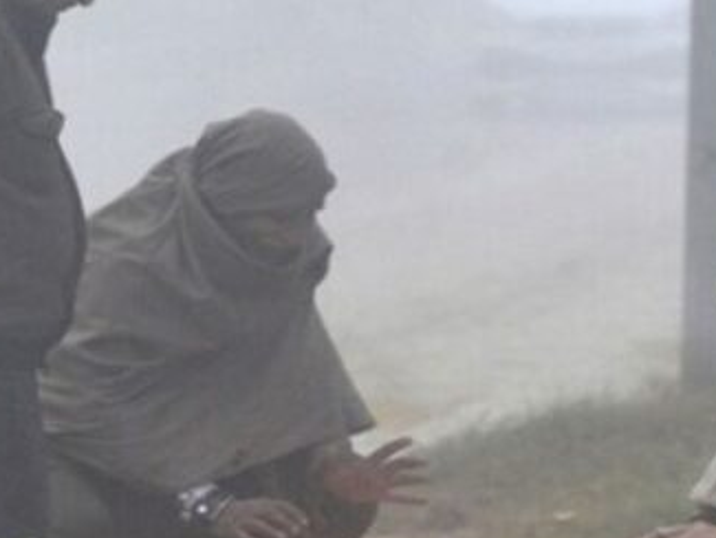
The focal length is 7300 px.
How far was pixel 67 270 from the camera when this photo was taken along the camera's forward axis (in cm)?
1172

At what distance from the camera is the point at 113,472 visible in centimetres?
1358

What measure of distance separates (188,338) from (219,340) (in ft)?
0.22

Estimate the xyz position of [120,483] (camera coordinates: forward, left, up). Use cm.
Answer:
(1367, 45, -40)

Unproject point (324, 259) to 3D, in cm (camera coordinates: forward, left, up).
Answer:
(1401, 6, 2)

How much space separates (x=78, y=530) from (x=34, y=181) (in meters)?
1.80

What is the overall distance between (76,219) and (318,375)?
228 cm

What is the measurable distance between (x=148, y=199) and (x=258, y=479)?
0.57m

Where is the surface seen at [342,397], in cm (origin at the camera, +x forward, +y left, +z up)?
(1409, 3, -25)

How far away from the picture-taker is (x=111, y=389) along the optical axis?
13.6m

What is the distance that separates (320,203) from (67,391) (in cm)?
60

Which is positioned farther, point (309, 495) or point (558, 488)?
point (558, 488)

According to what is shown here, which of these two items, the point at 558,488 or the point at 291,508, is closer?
the point at 291,508

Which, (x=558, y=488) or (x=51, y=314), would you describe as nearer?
(x=51, y=314)

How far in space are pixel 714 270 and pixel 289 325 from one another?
9509 millimetres

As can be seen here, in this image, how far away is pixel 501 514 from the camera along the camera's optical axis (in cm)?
2026

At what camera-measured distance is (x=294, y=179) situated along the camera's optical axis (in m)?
13.5

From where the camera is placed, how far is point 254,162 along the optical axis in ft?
44.2

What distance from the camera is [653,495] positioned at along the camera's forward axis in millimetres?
19955

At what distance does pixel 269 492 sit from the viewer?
14.0 m

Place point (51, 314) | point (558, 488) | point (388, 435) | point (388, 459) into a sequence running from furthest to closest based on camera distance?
1. point (388, 435)
2. point (558, 488)
3. point (388, 459)
4. point (51, 314)

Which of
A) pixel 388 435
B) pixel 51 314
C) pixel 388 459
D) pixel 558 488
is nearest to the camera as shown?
pixel 51 314

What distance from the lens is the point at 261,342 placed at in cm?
1387
